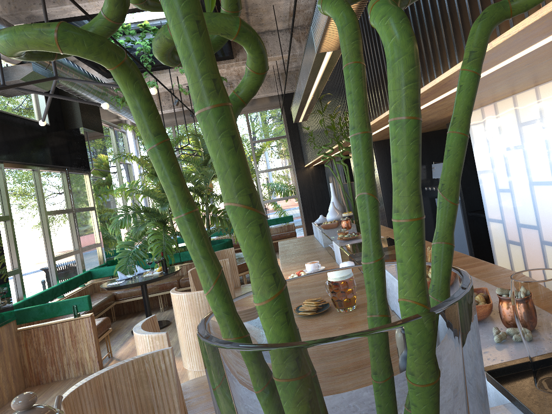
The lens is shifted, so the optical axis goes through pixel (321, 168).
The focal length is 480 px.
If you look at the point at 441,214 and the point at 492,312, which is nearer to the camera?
the point at 441,214

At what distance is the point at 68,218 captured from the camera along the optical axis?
8045mm

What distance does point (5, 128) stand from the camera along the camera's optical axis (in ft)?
20.7

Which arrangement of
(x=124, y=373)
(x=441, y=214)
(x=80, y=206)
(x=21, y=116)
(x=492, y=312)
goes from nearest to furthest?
(x=441, y=214), (x=492, y=312), (x=124, y=373), (x=21, y=116), (x=80, y=206)

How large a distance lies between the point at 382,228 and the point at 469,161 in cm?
151

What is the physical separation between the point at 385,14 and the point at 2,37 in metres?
0.27

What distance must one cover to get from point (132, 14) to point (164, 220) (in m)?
3.72

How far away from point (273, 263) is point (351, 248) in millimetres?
2577

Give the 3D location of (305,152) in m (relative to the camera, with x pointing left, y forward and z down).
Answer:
(0.39, 11.74, -0.39)

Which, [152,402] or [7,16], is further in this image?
[7,16]

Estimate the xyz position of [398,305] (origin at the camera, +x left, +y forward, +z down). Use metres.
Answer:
(-0.07, 0.43, 0.12)

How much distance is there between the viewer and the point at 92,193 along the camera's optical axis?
8.22 m

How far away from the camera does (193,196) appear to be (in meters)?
8.96

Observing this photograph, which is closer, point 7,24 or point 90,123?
point 7,24

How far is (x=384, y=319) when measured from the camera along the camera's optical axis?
408mm

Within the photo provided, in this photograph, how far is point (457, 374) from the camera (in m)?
0.28

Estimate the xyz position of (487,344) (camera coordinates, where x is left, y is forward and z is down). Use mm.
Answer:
(-392, 1130, 414)

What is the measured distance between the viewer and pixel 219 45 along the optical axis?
496mm

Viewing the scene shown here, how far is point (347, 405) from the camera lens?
0.85ft

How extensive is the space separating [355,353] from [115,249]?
9.38 m

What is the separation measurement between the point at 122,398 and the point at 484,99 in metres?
3.12

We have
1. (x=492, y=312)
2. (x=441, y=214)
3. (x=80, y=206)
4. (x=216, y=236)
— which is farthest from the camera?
(x=216, y=236)

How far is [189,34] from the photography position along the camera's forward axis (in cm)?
26
